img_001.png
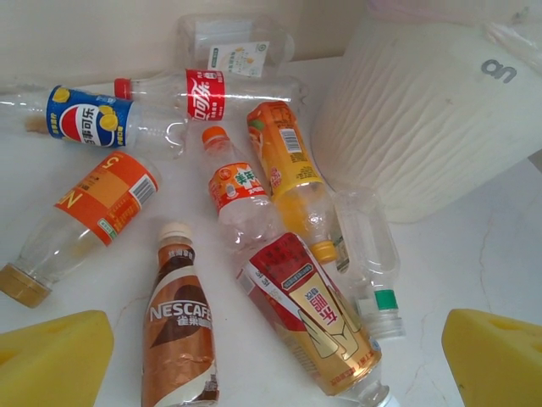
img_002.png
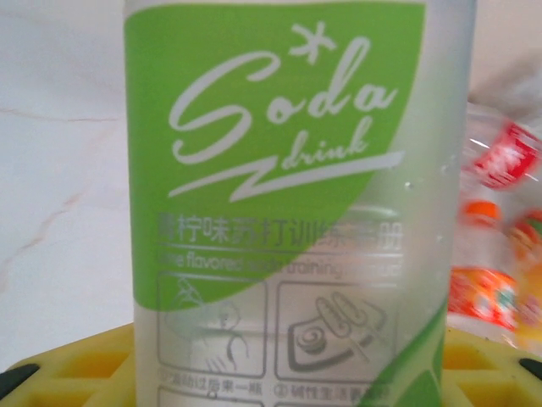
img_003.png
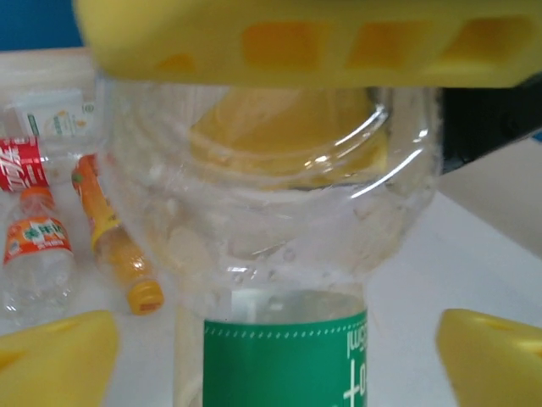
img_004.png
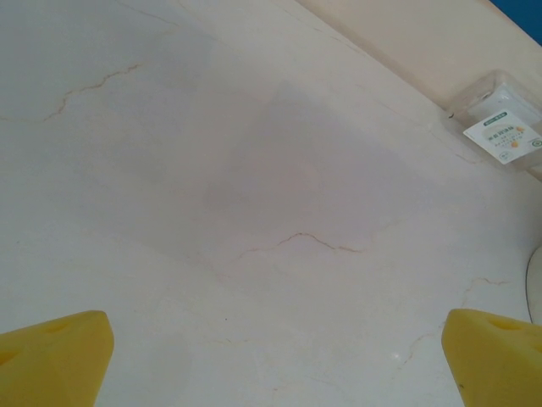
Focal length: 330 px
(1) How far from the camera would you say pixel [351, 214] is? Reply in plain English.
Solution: Maybe 341 millimetres.
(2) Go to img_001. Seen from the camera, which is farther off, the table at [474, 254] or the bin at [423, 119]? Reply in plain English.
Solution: The table is further away.
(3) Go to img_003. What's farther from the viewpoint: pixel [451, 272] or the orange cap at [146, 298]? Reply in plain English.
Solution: Pixel [451, 272].
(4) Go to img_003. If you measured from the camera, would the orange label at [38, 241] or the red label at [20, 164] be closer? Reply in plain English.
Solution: The orange label is closer to the camera.
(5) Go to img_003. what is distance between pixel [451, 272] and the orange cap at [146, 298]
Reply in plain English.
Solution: That's roughly 384 millimetres.
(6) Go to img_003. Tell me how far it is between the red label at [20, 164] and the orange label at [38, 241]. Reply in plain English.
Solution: Straight line: 133 millimetres.
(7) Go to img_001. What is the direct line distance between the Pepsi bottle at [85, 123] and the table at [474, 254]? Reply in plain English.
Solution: Straight line: 506 millimetres.
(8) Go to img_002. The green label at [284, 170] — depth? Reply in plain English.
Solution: Looks like 52 millimetres.
